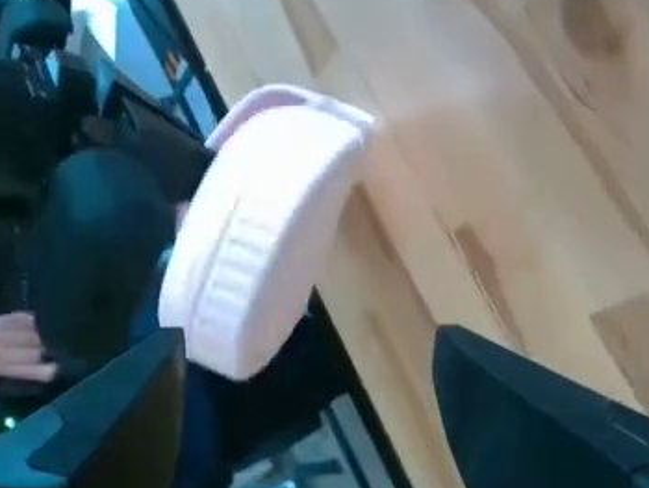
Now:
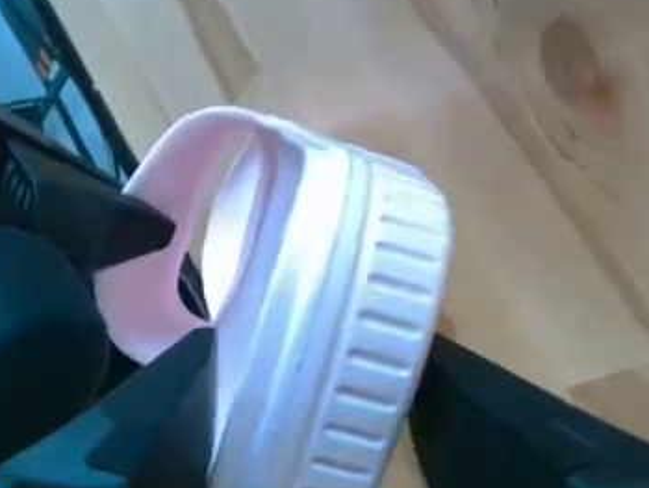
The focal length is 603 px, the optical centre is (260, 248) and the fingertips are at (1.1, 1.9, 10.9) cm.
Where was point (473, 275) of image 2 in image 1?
[510, 218]
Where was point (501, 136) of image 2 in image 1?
[531, 90]
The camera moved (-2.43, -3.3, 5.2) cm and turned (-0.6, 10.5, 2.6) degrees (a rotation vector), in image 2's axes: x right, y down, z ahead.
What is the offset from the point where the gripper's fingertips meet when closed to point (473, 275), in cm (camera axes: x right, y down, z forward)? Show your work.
Match in image 1: (510, 218)
Lens distortion: small
With the camera's turn undone = (510, 218) rotated by (0.6, -10.5, -2.6) degrees = (387, 205)
Shift in x = 387 - 473 = -86 px
Pixels from centre = 387 - 260 = 127 px
Depth = (focal length * move right - pixels from centre * move ahead) / shift = (603 * (-2.43) - 127 * 5.2) / (-86) = (-1465.29 - 660.4) / (-86) = -2125.69 / (-86) = 24.7 cm
Right of the camera = (x - centre x) * depth / focal length = (473 - 260) * 24.7 / 603 = 8.7 cm
Down from the camera = (y - centre y) * depth / focal length = (275 - 248) * 24.7 / 603 = 1.1 cm
From the fingertips = (right, down, depth) - fingertips = (8.7, 1.1, 24.7) - (1.1, 1.9, 10.9) = (7.6, -0.8, 13.8) cm
Between the fingers? no
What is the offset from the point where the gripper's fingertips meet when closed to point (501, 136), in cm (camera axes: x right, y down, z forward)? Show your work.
Match in image 1: (531, 90)
Lens distortion: small
With the camera's turn undone = (531, 90) rotated by (0.6, -10.5, -2.6) degrees = (401, 84)
Shift in x = 401 - 501 = -100 px
Pixels from centre = 401 - 260 = 141 px
Depth = (focal length * move right - pixels from centre * move ahead) / shift = (603 * (-2.43) - 141 * 5.2) / (-100) = (-1465.29 - 733.2) / (-100) = -2198.49 / (-100) = 22.0 cm
Right of the camera = (x - centre x) * depth / focal length = (501 - 260) * 22.0 / 603 = 8.8 cm
Down from the camera = (y - centre y) * depth / focal length = (136 - 248) * 22.0 / 603 = -4.1 cm
From the fingertips = (right, down, depth) - fingertips = (8.8, -4.1, 22.0) - (1.1, 1.9, 10.9) = (7.7, -6.0, 11.1) cm
Between the fingers? no
